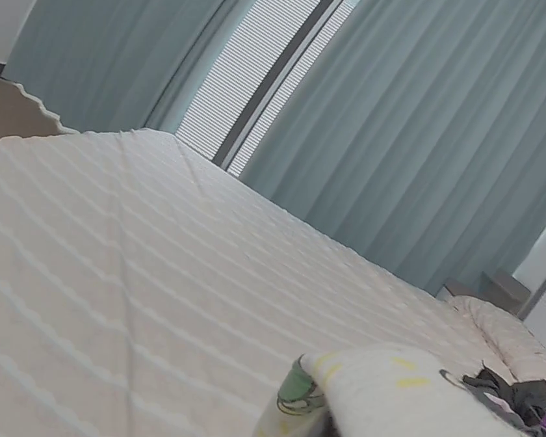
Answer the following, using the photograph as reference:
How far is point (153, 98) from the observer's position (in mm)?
1727

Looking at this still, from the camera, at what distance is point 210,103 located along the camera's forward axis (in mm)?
1782

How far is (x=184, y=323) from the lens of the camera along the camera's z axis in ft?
1.878

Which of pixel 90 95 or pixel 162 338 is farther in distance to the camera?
pixel 90 95

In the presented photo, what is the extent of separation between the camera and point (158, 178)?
102.0cm

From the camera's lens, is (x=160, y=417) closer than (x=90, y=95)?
Yes

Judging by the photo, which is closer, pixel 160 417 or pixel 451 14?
pixel 160 417

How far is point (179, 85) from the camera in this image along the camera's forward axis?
1.676 metres

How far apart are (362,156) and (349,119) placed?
199mm

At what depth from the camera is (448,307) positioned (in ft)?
4.522

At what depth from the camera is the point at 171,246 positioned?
0.758 m

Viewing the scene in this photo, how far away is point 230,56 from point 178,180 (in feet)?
3.076

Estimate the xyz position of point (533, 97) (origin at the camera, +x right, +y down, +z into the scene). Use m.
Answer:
(1.390, -0.666, 1.391)

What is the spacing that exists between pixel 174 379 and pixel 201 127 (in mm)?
1553

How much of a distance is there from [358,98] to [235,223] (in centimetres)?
95.2

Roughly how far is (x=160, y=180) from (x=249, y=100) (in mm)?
917

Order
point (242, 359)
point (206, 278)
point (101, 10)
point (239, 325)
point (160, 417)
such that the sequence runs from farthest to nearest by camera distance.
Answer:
point (101, 10), point (206, 278), point (239, 325), point (242, 359), point (160, 417)

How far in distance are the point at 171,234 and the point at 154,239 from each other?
0.062 metres

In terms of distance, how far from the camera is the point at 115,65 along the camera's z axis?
68.25 inches

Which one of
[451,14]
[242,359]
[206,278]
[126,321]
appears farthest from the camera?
[451,14]

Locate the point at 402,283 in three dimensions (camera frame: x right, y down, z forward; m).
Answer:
(0.546, 0.294, 1.395)

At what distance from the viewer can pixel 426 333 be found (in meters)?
0.999

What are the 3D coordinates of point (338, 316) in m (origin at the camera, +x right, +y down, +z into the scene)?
(0.161, 0.257, 0.862)
